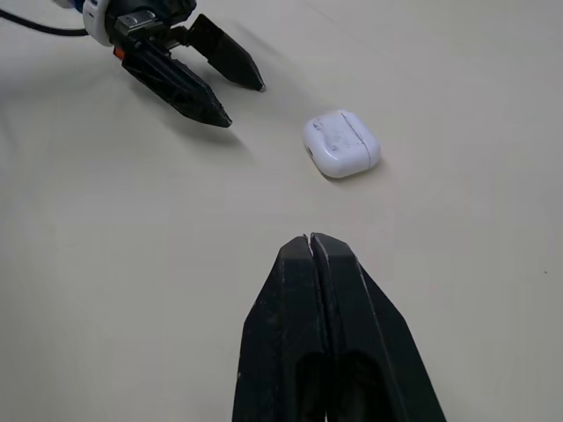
- Of the spot at pixel 265,100 and the spot at pixel 312,318, which has the smaller depth? Format: JSON
- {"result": "spot at pixel 312,318"}
- Of the spot at pixel 235,60 and the spot at pixel 373,322, which has the smaller depth? Format: JSON
- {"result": "spot at pixel 373,322"}
- Could you estimate how far the spot at pixel 283,76 is from the camera? Answer in cm. Format: JSON
- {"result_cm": 30.8}
- Is the spot at pixel 137,112 nearer than 50 cm to the camera or not? Format: JSON
- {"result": true}
- What's the as-the-crow-flies distance from the spot at pixel 283,76 to the spot at pixel 263,106? Answer in cm. Format: JSON
- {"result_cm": 4.7}
